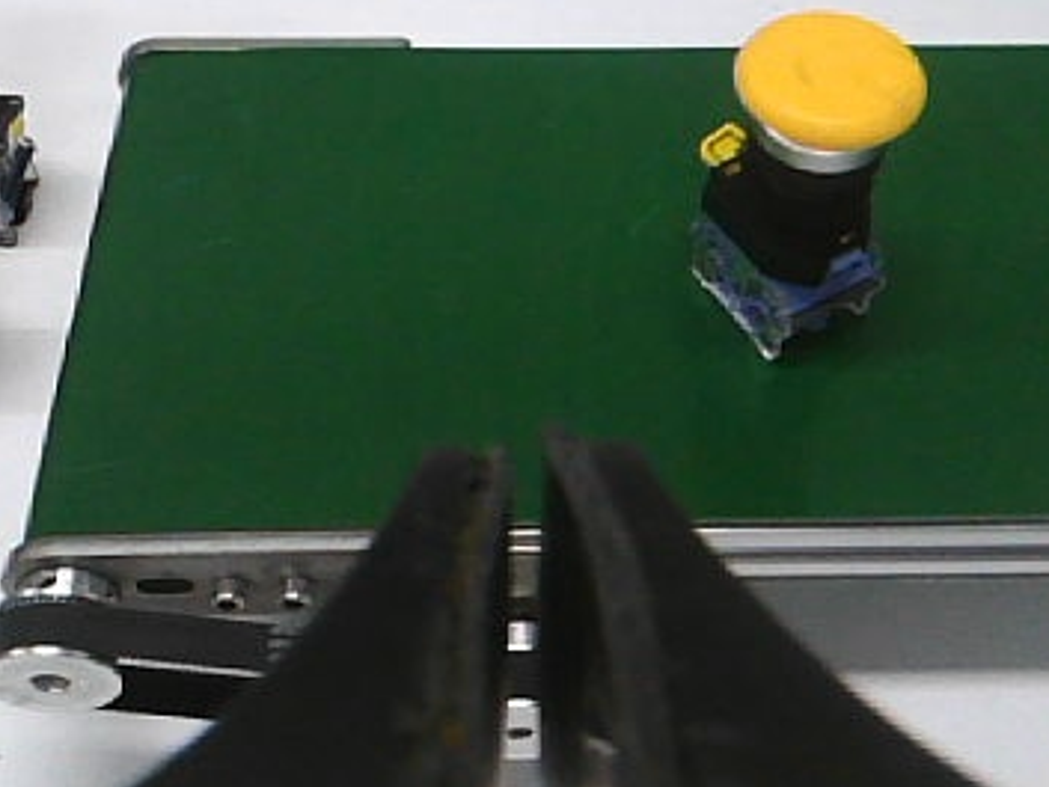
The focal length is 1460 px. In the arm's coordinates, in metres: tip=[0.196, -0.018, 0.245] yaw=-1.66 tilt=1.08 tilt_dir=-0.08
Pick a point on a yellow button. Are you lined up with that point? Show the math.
Yellow button: pixel (830, 78)
Going straight down, the gripper lands: below the image
Gap right in the image ≈ 0.067 m
Gap up in the image ≈ 0.170 m
Image right, in the arm's axes = (cos(yaw), sin(yaw)) = (cos(-1.66), sin(-1.66)) = (-0.089, -0.996)
Image up, in the arm's axes = (-sin(yaw), cos(yaw)) = (0.996, -0.089)
Move = gap right · image right + gap up · image up = 0.067 · (-0.089, -0.996) + 0.170 · (0.996, -0.089) = (0.163, -0.082) m
Target = tip + move = (0.196, -0.018) + (0.163, -0.082) = (0.359, -0.100) m
Distance to move = √(0.163² + (-0.082)²) = 0.182 m
Lined up (within 0.02 m)? 0.182 ≥ 0.02, so no
